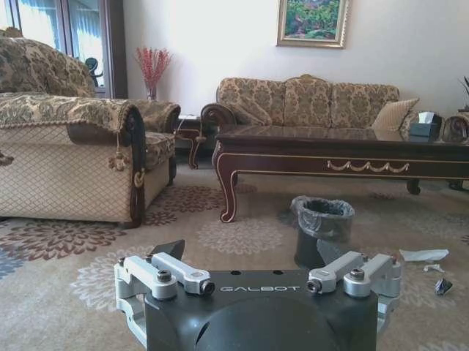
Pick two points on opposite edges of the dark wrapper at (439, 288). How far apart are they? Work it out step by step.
True size ≈ 6.7 cm
Edge pixels: (435, 293), (448, 281)
Size in pixels = √((448 - 435)² + (293 - 281)²) = 18 px
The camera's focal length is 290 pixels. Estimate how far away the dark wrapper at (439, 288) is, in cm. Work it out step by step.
Distance from the camera = focal length · true size / size in pixels = 290 · 6.7 / 18 = 107.9 cm
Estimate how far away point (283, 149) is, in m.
1.551
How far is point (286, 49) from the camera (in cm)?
338.0
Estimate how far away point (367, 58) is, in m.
3.390
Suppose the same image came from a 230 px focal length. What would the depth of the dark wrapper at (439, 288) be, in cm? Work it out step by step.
Distance from the camera = focal length · true size / size in pixels = 230 · 6.7 / 18 = 85.6 cm
